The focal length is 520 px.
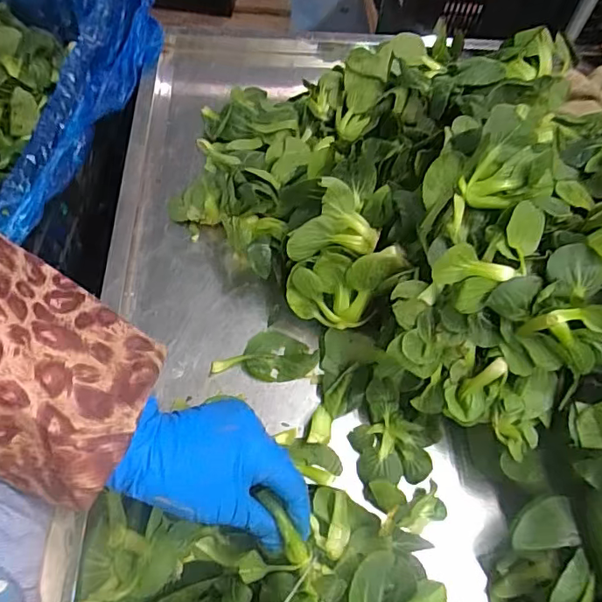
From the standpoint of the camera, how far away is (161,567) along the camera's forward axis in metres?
0.36

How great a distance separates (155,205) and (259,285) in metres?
0.15

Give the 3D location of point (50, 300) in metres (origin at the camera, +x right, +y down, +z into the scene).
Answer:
(-0.162, 0.000, 0.337)

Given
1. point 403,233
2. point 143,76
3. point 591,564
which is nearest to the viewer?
point 591,564

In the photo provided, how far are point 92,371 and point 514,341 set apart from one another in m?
0.28

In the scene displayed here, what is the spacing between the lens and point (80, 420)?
28.0 centimetres

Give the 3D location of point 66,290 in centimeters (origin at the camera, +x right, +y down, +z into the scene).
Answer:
(-15.9, -0.7, 35.2)

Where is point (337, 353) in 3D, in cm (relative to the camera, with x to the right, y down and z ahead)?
(3.2, 4.7, 45.9)

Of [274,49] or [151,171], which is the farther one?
[274,49]

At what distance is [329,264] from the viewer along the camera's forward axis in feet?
1.41

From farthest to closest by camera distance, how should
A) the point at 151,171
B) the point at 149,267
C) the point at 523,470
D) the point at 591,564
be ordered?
the point at 151,171 → the point at 149,267 → the point at 523,470 → the point at 591,564

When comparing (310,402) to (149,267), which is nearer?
(310,402)

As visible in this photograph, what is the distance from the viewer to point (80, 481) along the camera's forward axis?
27.5cm

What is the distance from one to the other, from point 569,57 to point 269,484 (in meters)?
0.58

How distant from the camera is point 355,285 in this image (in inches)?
16.65

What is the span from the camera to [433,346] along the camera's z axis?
0.37 metres

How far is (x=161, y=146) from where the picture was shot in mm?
575

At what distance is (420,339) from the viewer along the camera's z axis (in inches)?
14.68

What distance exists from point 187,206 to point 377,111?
0.20 m

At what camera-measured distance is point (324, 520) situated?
387mm

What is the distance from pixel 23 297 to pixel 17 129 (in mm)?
365

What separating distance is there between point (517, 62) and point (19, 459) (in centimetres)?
62.2

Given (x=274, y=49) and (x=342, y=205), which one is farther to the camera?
(x=274, y=49)
